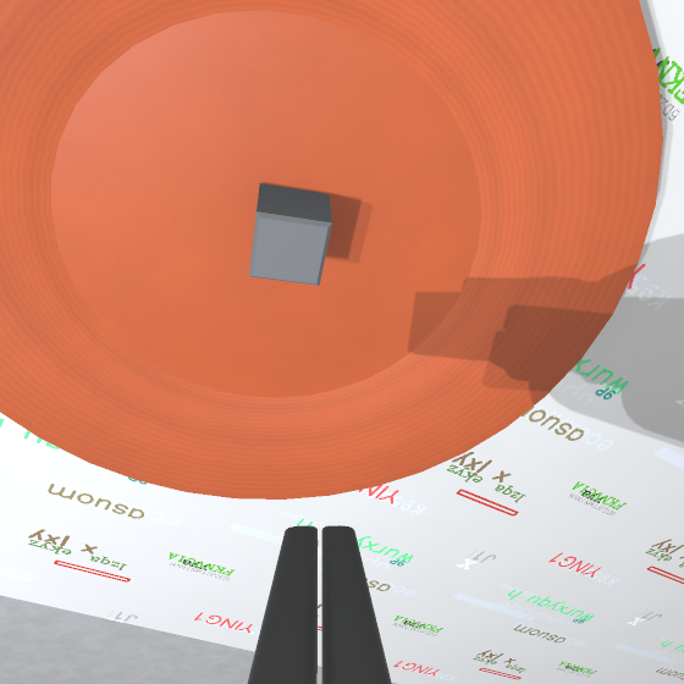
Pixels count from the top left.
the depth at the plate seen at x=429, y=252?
21.2 centimeters

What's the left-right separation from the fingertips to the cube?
0.8 centimeters left

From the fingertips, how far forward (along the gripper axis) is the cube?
9.2 centimeters

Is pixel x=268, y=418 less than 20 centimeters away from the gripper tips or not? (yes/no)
Yes

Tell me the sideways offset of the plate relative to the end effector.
3.9 centimeters right

